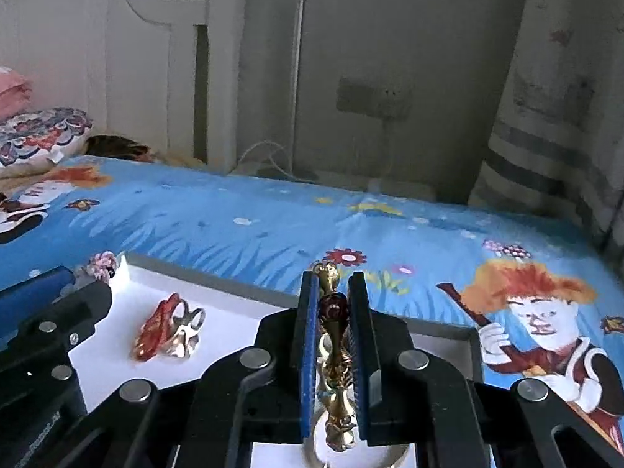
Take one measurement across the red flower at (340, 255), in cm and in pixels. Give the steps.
Physical size: about 3.9 cm
Edge pixels: (327, 252), (365, 261)
Size in the image = sqrt((365 - 327)^2 + (261 - 252)^2) = 39 px
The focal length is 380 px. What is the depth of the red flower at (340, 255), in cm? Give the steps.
Distance from the camera = focal length * physical size / size in the image = 380 * 3.9 / 39 = 38.0 cm
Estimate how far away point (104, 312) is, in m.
0.150
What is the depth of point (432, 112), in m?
0.932
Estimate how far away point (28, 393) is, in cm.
6.9
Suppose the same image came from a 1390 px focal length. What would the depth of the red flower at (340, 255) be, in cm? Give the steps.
Distance from the camera = focal length * physical size / size in the image = 1390 * 3.9 / 39 = 139.0 cm
